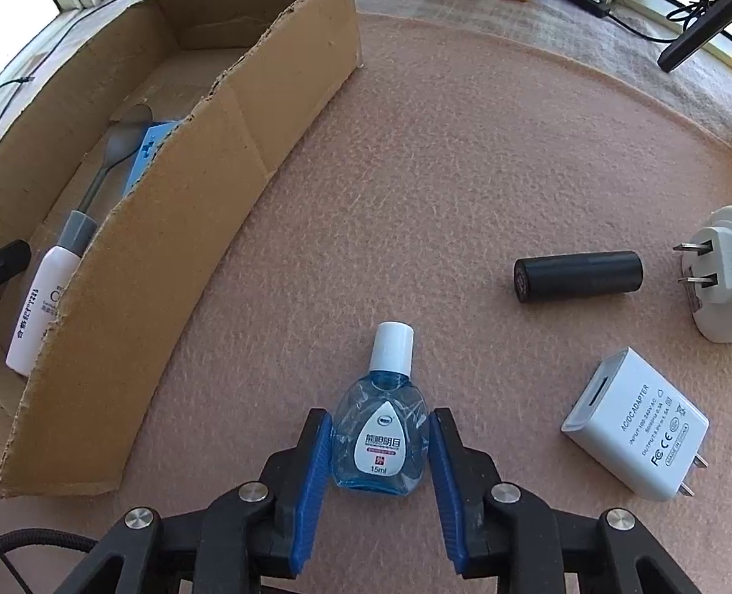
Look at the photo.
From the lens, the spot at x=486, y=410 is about 124 millimetres away.
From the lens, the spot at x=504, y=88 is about 180 millimetres away.
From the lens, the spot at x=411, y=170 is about 162 millimetres away.
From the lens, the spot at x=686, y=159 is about 156 millimetres away.
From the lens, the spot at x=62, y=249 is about 123 millimetres away.
